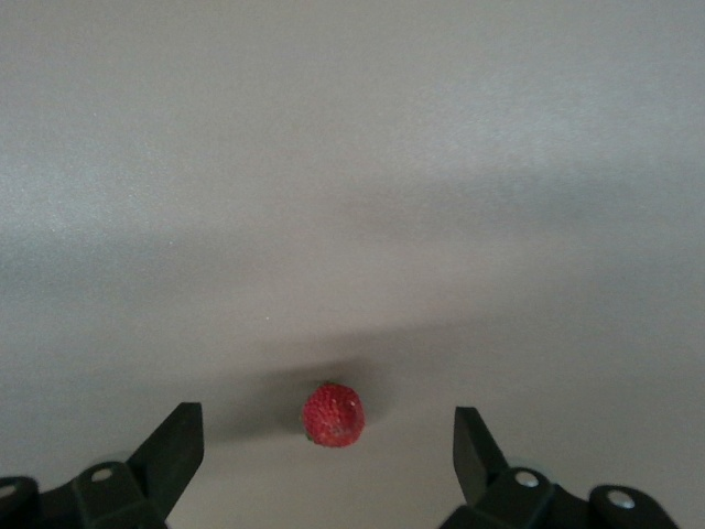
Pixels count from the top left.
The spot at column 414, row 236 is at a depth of twenty-one centimetres.
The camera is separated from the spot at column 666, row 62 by twenty-one centimetres.
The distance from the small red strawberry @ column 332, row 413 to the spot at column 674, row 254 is twenty centimetres.
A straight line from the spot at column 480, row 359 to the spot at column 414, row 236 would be eight centimetres long.
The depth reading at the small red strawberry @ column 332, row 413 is twenty centimetres.
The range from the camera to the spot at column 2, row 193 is nineteen centimetres.
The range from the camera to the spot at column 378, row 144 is twenty centimetres.
